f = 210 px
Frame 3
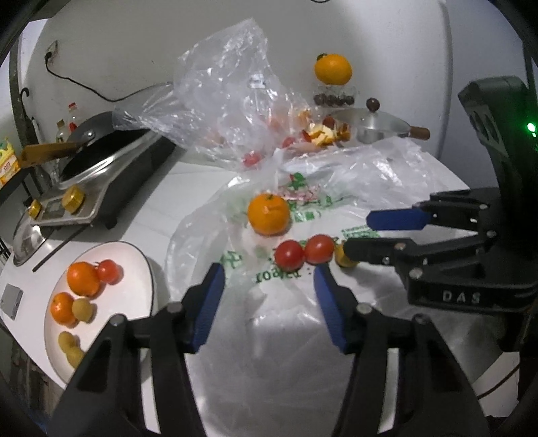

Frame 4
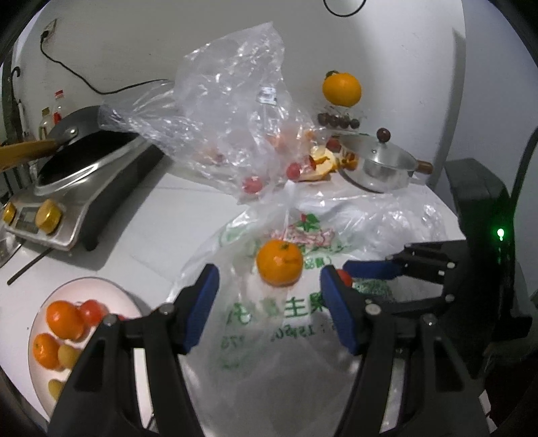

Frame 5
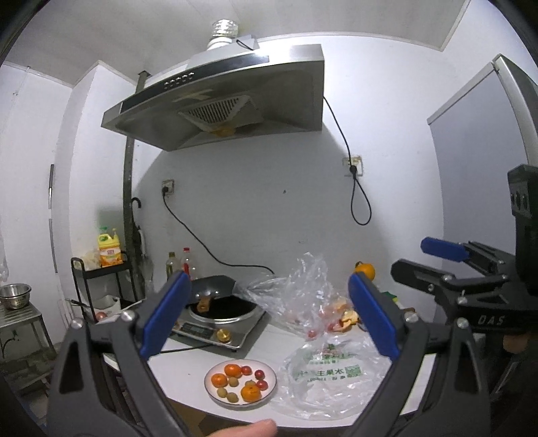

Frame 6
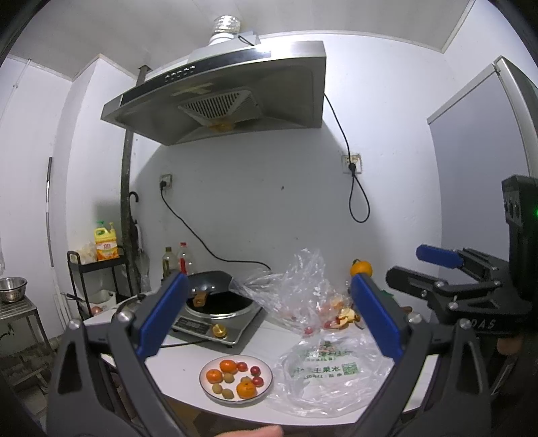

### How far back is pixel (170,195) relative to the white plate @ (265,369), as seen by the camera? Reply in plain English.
Pixel (170,195) is more remote from the camera than the white plate @ (265,369) by 66.9 cm.

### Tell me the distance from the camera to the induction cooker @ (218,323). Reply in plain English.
The induction cooker @ (218,323) appears at a camera distance of 57.9 cm.

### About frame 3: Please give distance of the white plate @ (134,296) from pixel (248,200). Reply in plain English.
The segment joining the white plate @ (134,296) and pixel (248,200) has a length of 16.6 cm.

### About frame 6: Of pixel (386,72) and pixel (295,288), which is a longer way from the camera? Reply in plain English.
Of the two, pixel (386,72) and pixel (295,288), the farther is pixel (386,72).

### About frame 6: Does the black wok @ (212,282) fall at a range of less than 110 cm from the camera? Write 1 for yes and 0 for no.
1

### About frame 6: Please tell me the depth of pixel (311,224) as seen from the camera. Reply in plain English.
Measured from the camera, pixel (311,224) is 93.6 cm away.

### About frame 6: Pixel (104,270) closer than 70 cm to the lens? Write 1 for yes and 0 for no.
0

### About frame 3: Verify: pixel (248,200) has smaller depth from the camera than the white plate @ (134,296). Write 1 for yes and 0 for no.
0

